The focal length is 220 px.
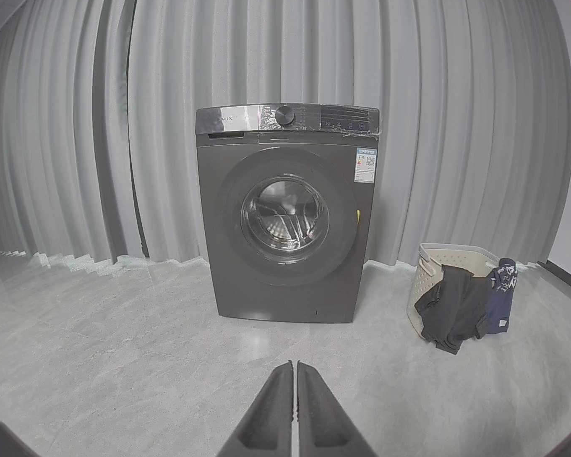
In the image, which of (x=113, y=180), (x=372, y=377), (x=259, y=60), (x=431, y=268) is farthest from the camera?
(x=113, y=180)

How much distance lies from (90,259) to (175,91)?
4.677ft

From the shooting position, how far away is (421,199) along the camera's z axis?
1242mm

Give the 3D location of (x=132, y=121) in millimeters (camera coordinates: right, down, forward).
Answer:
(-921, -663, 1107)

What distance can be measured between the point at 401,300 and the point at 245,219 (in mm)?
897

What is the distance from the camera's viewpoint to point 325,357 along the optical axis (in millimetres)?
713

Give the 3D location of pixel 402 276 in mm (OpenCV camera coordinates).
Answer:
(747, 295, 1272)

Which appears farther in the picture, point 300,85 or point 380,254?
point 380,254

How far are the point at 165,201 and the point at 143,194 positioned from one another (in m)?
0.169

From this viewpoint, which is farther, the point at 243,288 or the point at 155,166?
the point at 155,166

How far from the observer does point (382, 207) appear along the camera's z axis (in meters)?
1.322

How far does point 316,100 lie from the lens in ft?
3.753

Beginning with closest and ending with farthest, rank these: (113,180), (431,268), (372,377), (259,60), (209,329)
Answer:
1. (372,377)
2. (431,268)
3. (209,329)
4. (259,60)
5. (113,180)

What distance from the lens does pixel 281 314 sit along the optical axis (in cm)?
86.6

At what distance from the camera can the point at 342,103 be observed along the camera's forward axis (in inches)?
43.15

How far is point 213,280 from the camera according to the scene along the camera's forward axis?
844 mm

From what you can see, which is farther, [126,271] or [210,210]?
[126,271]

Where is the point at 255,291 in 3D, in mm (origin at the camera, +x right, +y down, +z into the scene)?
(-118, 247, 839)

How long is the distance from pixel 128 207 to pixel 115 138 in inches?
18.21

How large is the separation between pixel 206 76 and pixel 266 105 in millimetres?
787

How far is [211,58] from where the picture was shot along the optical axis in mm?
1077

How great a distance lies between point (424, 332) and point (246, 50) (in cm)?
163.2

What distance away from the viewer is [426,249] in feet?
2.827
